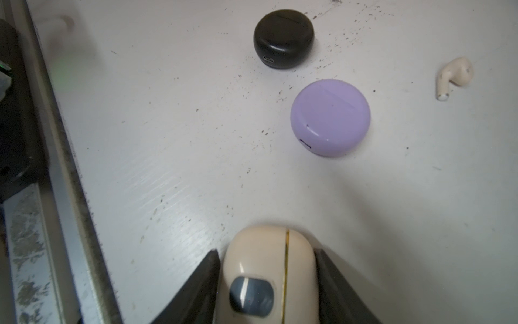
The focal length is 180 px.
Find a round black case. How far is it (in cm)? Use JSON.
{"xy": [285, 33], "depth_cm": 14.0}
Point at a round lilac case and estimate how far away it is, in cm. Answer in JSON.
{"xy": [330, 108], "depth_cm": 11.0}
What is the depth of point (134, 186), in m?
0.122
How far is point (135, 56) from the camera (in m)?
0.172
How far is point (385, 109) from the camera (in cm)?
13.0
